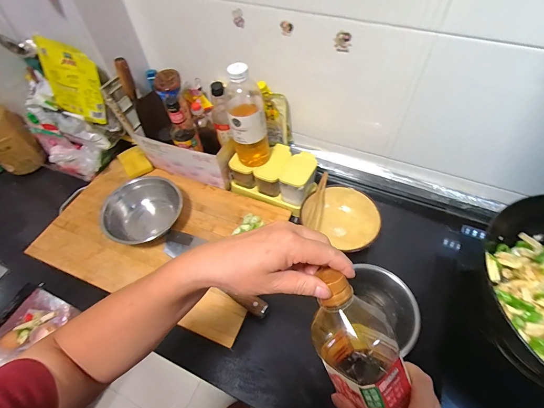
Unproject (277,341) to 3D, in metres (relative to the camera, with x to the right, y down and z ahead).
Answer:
(0.012, 0.274, 0.597)

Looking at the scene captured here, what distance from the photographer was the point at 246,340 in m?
0.602

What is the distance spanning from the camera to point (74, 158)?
0.758m

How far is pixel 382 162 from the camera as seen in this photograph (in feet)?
2.403

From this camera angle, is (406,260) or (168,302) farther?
(406,260)

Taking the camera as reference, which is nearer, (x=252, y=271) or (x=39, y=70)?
(x=252, y=271)

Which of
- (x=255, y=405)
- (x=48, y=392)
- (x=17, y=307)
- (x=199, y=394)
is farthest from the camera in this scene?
(x=199, y=394)

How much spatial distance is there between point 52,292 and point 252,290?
67.2 cm

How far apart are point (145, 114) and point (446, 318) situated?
2.797 ft

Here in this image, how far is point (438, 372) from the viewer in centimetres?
63.3

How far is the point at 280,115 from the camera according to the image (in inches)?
28.49

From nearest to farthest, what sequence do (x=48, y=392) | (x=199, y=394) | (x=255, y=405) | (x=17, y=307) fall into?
1. (x=48, y=392)
2. (x=255, y=405)
3. (x=17, y=307)
4. (x=199, y=394)

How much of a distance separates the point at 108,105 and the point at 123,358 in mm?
598

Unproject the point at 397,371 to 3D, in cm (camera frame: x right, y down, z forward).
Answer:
(12.1, 16.1, 28.9)

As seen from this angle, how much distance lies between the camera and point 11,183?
91.1 cm

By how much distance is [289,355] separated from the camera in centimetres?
58.4

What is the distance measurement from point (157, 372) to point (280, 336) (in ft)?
2.553

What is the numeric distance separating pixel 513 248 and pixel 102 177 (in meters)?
0.939

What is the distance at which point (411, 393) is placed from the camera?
0.297 m

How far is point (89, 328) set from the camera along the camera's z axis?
302mm

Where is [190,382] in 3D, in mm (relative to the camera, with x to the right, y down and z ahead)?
(-307, 669, 1125)

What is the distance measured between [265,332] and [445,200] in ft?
1.669

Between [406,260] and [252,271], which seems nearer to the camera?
[252,271]
